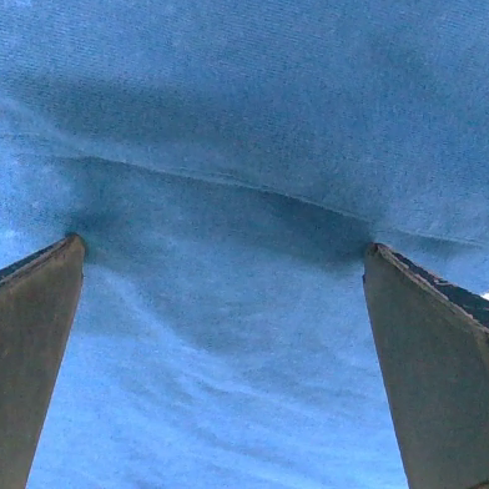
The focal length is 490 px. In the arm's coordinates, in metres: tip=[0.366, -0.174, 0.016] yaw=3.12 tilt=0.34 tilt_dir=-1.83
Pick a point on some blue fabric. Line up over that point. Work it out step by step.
Blue fabric: at (233, 86)
Going straight down, the gripper lands at: (221, 242)
Gap right in the picture: about 0.004 m
Gap up in the picture: about 0.051 m
Picture right, in the arm's axes = (cos(yaw), sin(yaw)) = (cos(3.12), sin(3.12)) = (-1.000, 0.022)
Picture up, in the arm's axes = (-sin(yaw), cos(yaw)) = (-0.022, -1.000)
Move = gap right * picture right + gap up * picture up = 0.004 * (-1.000, 0.022) + 0.051 * (-0.022, -1.000) = (-0.005, -0.051) m
Target = tip + move = (0.366, -0.174) + (-0.005, -0.051) = (0.361, -0.225) m
Length of the move = sqrt((-0.005)^2 + (-0.051)^2) = 0.051 m
Lined up already (within 0.02 m)? 0.051 >= 0.02, so no
